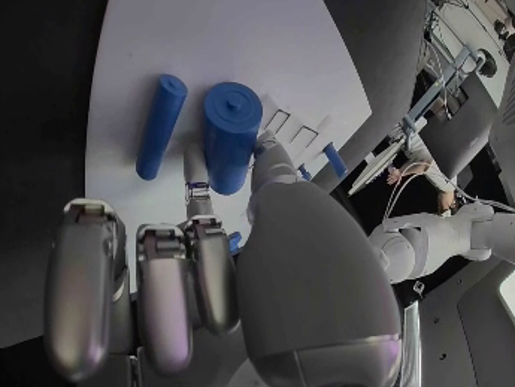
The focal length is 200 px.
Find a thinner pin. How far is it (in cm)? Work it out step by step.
Position in the image: (160, 124)
Edges: (145, 180), (175, 76)
Size in pixels = √((175 - 145)² + (180 - 76)²) = 108 px
Physical size ≈ 5.1 cm
Depth = focal length × physical size / size in pixels = 200 × 5.1 / 108 = 9.4 cm
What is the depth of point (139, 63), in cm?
7.5
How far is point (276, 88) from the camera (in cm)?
14.0
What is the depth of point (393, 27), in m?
0.155
